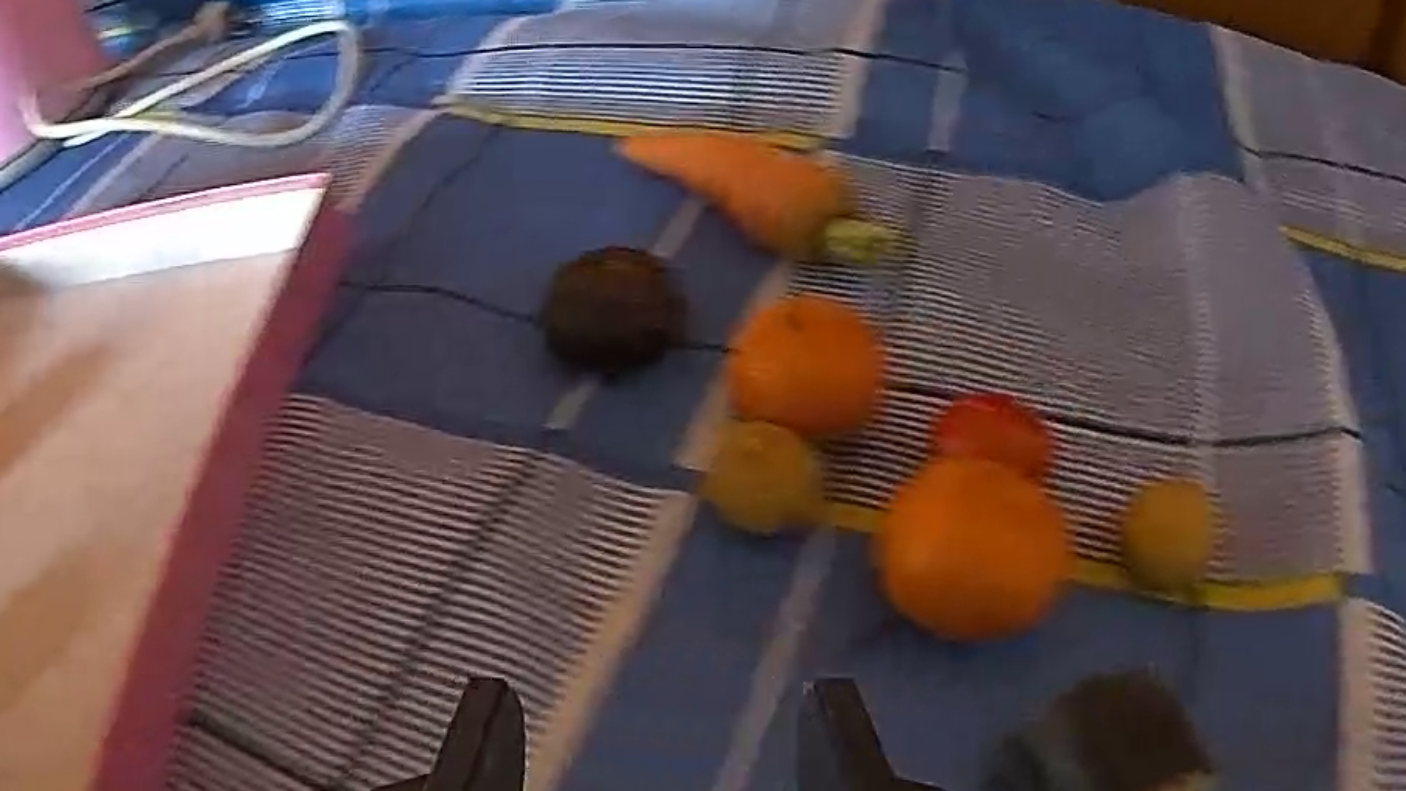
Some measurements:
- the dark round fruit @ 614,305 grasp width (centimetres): 4
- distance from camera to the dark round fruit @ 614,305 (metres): 0.26
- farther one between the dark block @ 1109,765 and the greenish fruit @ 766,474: greenish fruit
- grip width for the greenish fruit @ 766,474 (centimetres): 3
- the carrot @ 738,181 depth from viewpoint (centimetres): 30
